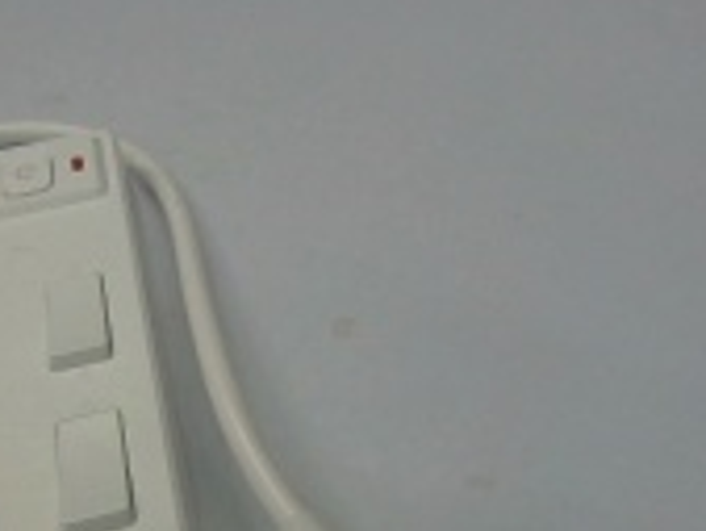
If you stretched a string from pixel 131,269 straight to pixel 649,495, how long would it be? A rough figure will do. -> Roughly 13 centimeters.
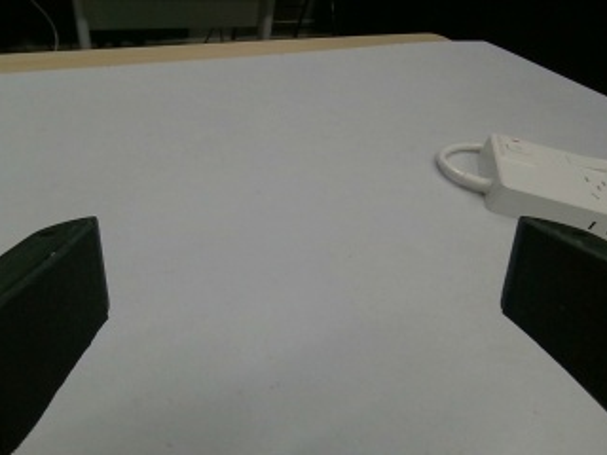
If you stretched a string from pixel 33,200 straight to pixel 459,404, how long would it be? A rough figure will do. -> Roughly 25 centimeters.
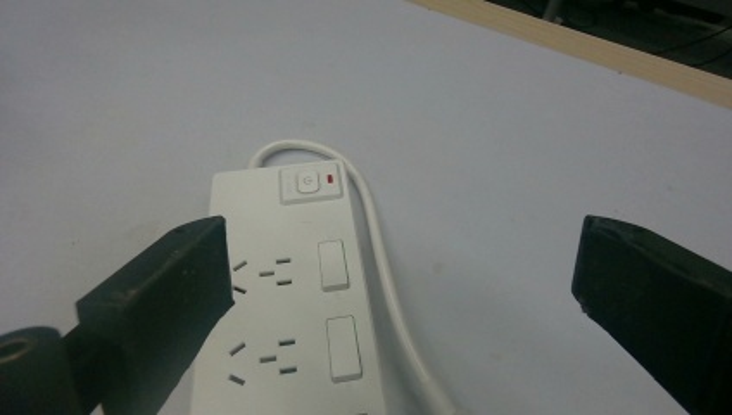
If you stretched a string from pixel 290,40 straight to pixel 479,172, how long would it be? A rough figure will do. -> Roughly 23 centimeters.
